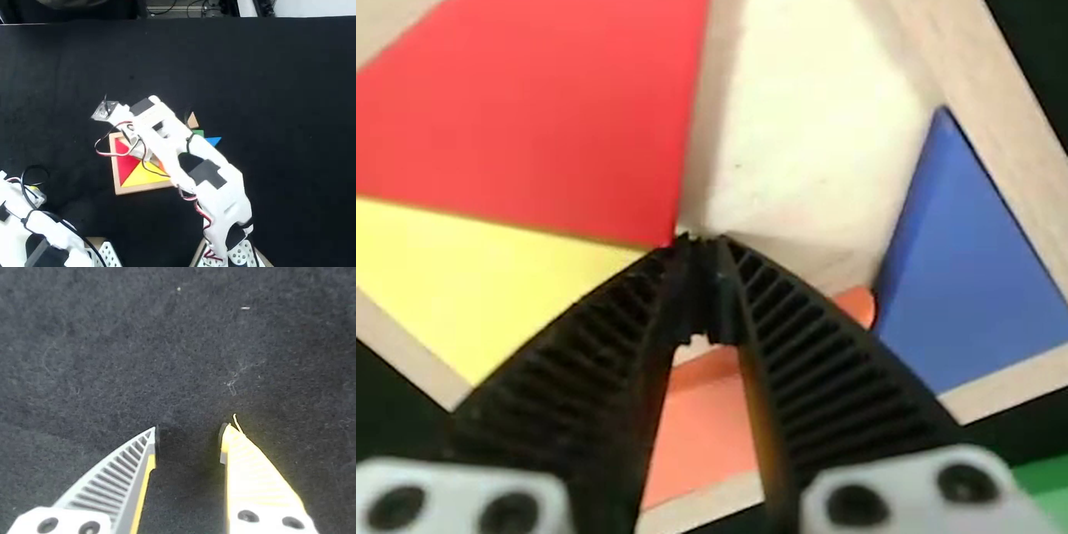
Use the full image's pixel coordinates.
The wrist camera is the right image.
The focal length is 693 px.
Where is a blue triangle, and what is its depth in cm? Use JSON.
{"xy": [968, 268], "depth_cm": 12.5}
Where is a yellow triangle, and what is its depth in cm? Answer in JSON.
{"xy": [446, 268], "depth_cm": 13.5}
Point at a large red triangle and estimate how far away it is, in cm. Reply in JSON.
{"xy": [553, 67], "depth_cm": 11.3}
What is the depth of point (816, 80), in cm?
11.5
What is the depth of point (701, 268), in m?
0.127
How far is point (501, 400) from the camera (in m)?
0.090
